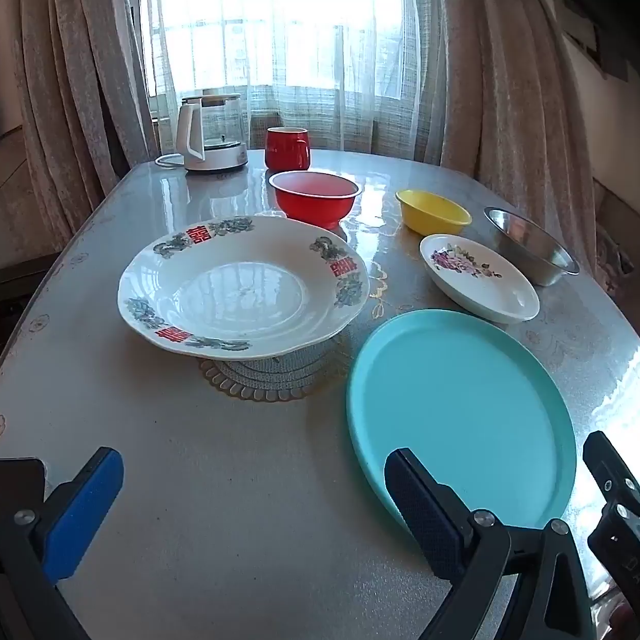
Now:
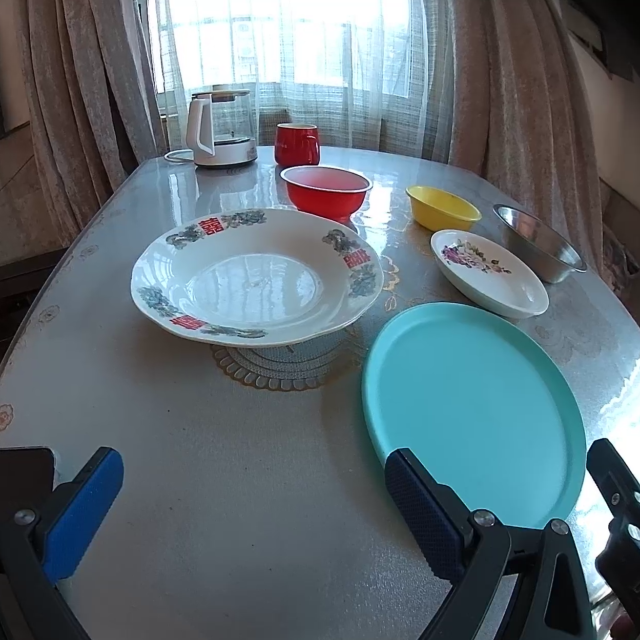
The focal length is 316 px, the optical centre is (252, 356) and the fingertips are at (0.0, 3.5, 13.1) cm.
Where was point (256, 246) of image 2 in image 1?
[243, 254]
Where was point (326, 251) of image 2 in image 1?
[313, 259]
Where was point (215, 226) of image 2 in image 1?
[202, 234]
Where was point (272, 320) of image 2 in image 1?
[258, 330]
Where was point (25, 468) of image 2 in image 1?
[17, 478]
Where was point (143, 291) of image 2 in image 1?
[130, 303]
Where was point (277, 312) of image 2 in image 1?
[263, 323]
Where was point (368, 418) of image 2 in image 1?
[352, 429]
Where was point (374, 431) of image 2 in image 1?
[358, 442]
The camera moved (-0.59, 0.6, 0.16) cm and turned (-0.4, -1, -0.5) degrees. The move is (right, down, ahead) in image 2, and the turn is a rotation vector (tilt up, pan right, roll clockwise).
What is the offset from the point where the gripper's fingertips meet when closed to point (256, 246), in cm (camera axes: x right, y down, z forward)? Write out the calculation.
In image 1: (243, 254)
Lens distortion: small
Corrected for the turn = (243, 254) rotated by (0.4, 1, 0.5) degrees = (249, 252)
Disparity in x = 249 - 256 = -7 px, too small to triangulate
Estimated depth ~ 29.4 cm
Right of the camera ~ 0.3 cm
Down from the camera ~ -10.7 cm
Offset = (right, down, depth) - fingertips = (0.3, -10.7, 29.4) - (0.0, 3.5, 13.1) = (0.3, -14.2, 16.3) cm
Between the fingers? no
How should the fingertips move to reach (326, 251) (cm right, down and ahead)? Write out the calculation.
In image 1: (313, 259)
Lens distortion: small
Corrected for the turn = (313, 259) rotated by (0.4, 1, 0.5) degrees = (320, 257)
Disparity in x = 320 - 326 = -6 px, too small to triangulate
Estimated depth ~ 26.8 cm
Right of the camera ~ 6.6 cm
Down from the camera ~ -9.4 cm
Offset = (right, down, depth) - fingertips = (6.6, -9.4, 26.8) - (0.0, 3.5, 13.1) = (6.6, -12.9, 13.7) cm
Between the fingers? no
